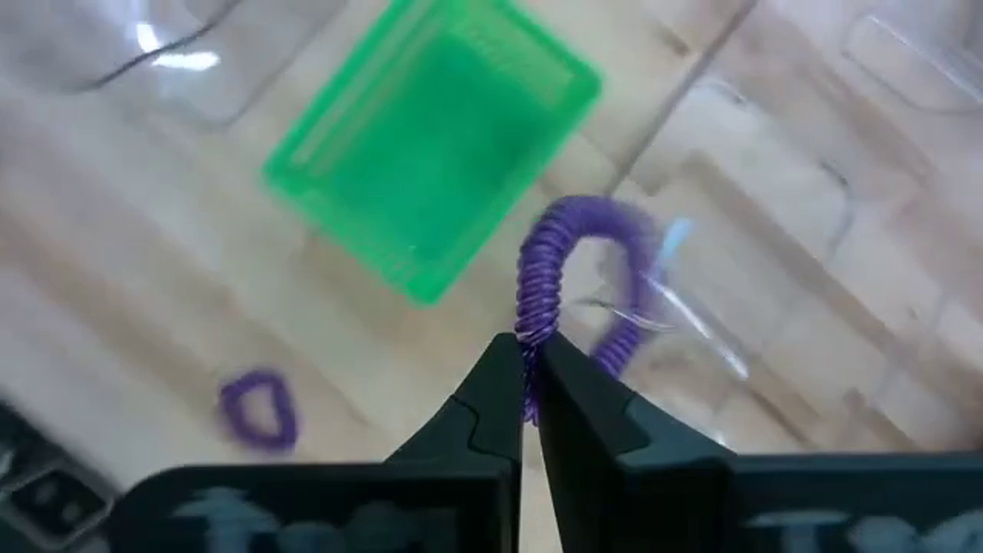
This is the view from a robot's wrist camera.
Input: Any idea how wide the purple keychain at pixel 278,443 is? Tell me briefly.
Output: I'd estimate 41 mm.
